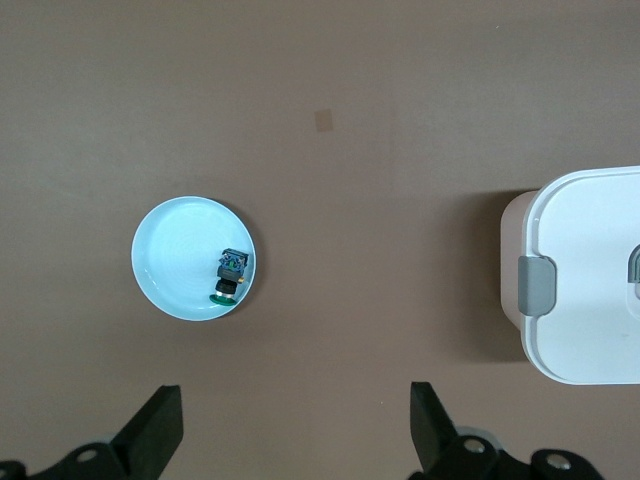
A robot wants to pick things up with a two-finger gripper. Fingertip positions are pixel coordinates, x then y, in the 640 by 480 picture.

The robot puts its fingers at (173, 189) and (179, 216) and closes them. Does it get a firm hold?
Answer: Yes

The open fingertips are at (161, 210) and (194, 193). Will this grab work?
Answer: No

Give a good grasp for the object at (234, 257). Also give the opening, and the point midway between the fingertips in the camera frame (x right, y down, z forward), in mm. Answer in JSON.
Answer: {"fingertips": [[209, 287], [224, 319]], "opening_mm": 54, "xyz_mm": [-160, 90, 584]}

